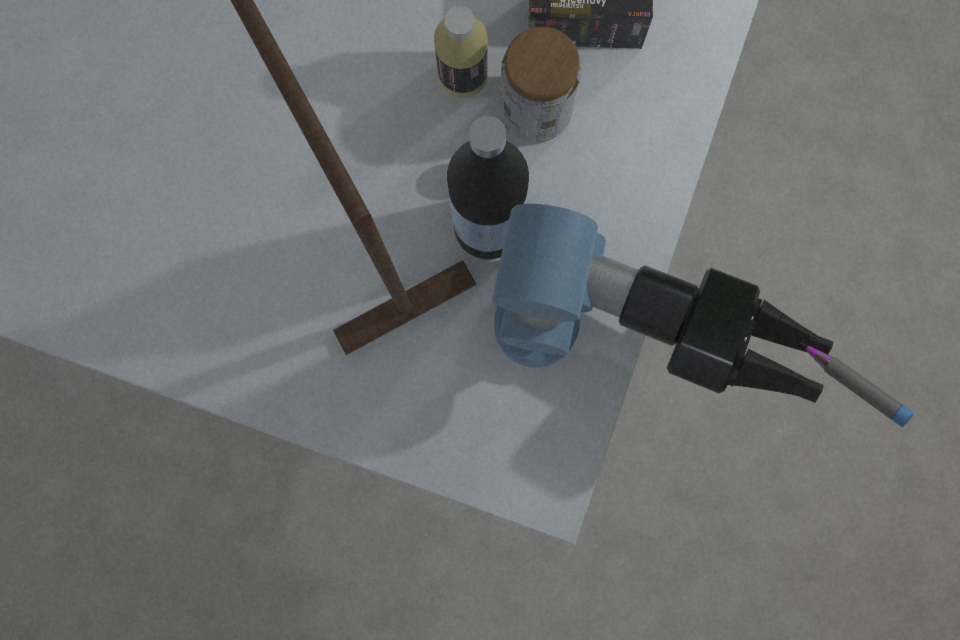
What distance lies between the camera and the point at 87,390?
1780 mm

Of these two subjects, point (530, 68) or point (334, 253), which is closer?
point (530, 68)

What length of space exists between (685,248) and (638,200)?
71.8 cm

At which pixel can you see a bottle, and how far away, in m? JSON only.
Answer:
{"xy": [461, 53], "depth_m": 1.034}

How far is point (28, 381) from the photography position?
1.784m

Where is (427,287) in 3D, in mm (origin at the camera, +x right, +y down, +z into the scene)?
(-57, -35, 1092)

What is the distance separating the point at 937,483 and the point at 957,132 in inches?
25.03

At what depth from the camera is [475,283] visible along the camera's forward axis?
1094mm

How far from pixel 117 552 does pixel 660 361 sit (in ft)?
3.270

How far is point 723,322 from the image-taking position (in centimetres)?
98.5

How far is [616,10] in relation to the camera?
3.504 feet

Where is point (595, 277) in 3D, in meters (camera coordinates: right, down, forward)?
(0.115, -0.042, 1.004)

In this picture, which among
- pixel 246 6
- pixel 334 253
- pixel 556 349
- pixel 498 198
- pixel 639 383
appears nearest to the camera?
pixel 246 6

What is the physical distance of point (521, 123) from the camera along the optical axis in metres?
1.077

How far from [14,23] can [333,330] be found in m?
0.519

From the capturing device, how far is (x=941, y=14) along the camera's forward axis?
1.874m

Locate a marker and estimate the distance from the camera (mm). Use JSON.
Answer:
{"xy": [861, 387], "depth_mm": 972}

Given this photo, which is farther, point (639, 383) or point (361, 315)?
point (639, 383)

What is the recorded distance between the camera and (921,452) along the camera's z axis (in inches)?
68.86
